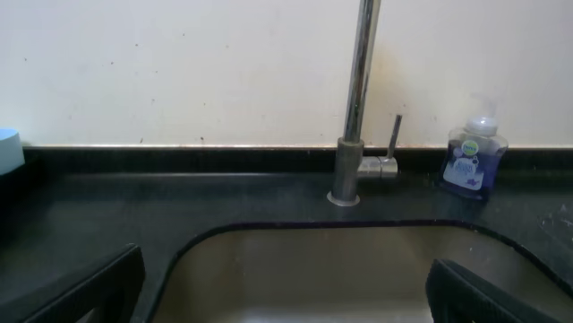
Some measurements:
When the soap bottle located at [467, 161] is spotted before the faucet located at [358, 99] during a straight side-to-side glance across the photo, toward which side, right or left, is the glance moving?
left
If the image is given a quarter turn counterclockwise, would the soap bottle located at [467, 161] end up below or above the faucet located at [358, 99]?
above
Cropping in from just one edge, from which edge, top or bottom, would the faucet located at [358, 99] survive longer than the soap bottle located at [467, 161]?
bottom
